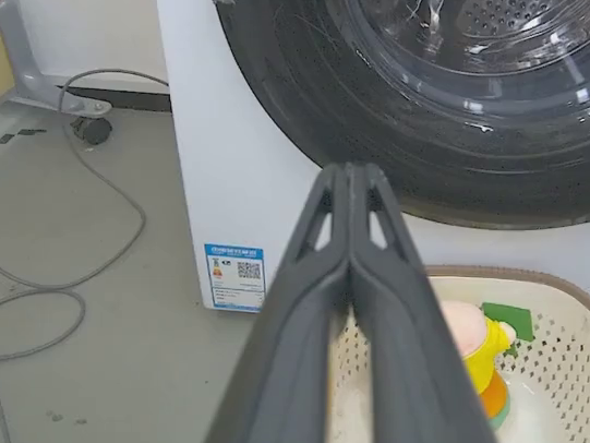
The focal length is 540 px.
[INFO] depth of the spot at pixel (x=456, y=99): 49.2 cm
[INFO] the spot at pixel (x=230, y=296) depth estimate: 69.1 cm
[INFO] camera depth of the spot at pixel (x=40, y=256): 85.5 cm
